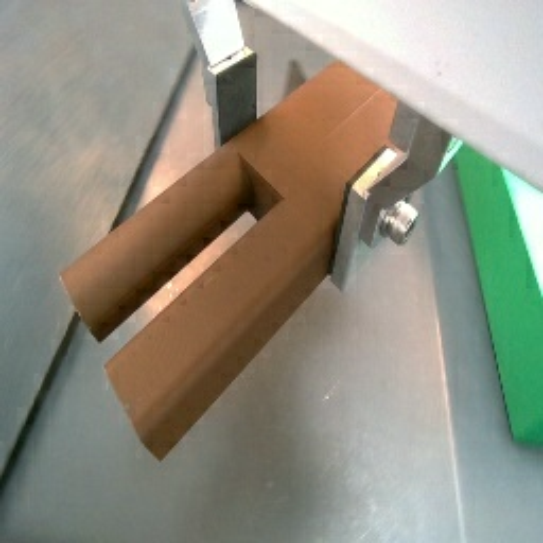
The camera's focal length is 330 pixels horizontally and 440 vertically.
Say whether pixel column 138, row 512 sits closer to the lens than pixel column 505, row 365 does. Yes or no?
yes

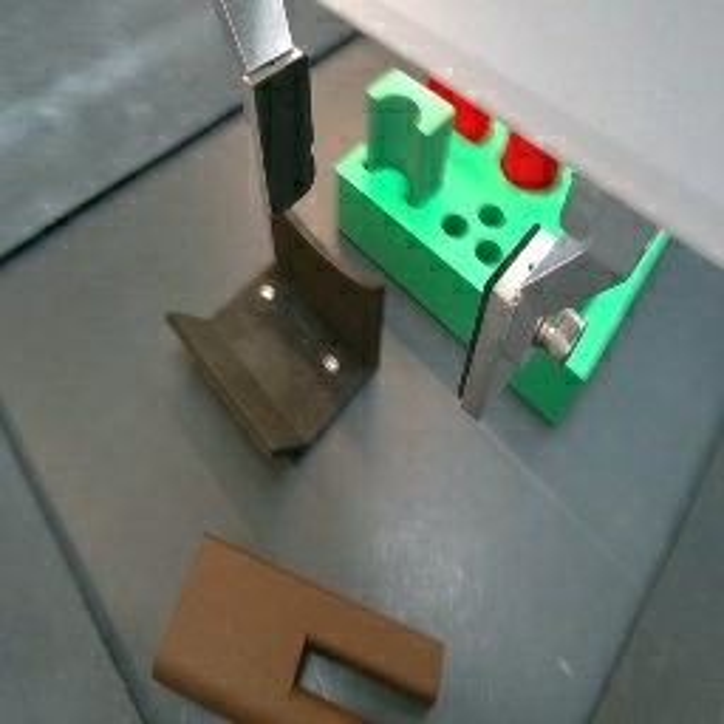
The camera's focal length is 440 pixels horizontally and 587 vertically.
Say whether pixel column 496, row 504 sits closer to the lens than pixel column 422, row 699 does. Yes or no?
no

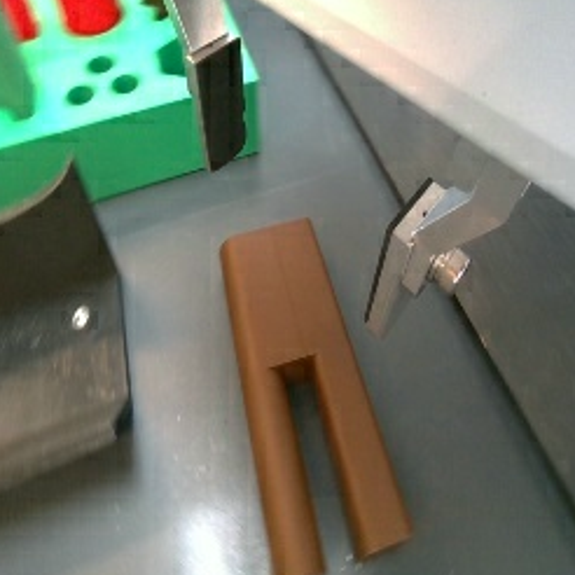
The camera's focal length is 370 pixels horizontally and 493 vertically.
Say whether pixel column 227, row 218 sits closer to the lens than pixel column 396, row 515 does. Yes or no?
no

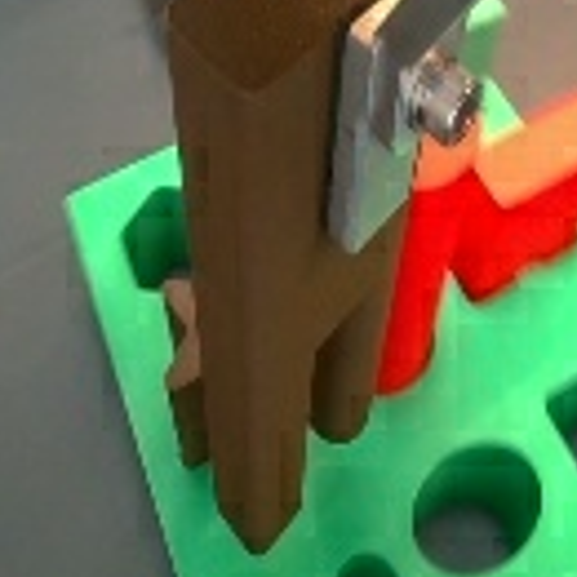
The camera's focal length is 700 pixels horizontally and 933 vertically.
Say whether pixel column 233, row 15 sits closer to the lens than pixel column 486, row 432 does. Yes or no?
yes

